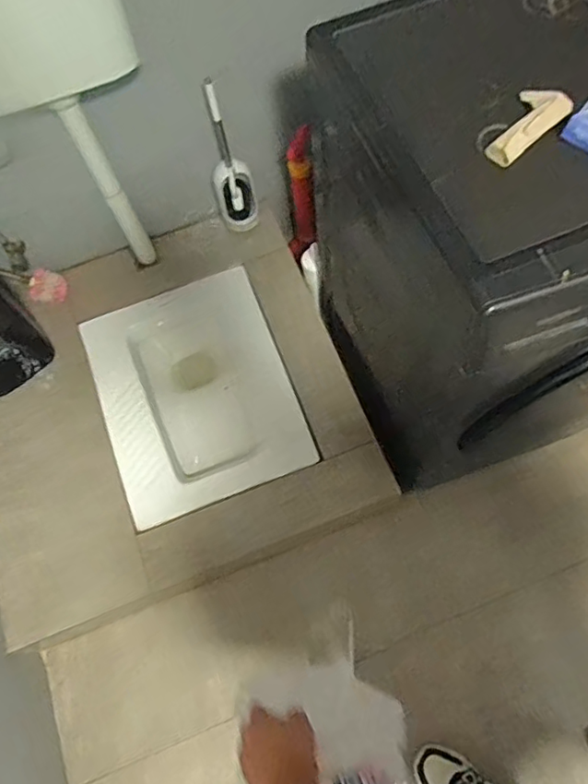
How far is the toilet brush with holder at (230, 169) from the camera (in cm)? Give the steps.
Opposite edges: (207, 78), (242, 232)
Real size ≈ 39.2 cm
Size in pixels = sqrt((242 - 207)^2 + (232 - 78)^2) = 158 px
Focal length ≈ 570 px
Depth = focal length * real size / size in pixels = 570 * 39.2 / 158 = 141.4 cm
